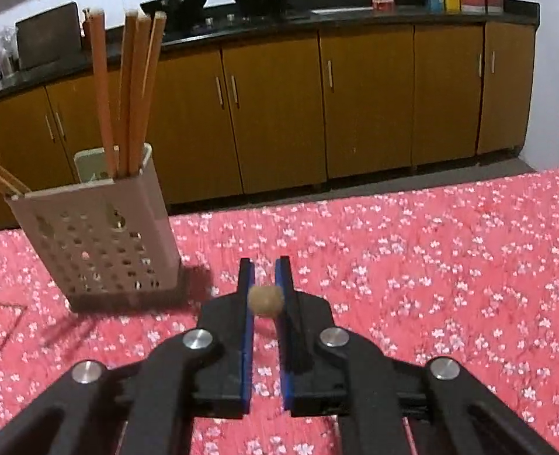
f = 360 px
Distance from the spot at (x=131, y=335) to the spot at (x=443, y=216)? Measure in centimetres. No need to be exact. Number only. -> 36
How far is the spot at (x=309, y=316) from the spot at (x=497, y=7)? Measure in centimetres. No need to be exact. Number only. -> 207
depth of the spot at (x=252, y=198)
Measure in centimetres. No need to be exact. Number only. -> 163
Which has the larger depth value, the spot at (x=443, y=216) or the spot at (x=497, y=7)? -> spot at (x=497, y=7)
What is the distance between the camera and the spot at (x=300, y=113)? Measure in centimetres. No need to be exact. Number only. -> 140
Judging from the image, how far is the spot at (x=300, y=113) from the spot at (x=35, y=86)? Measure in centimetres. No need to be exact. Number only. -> 113
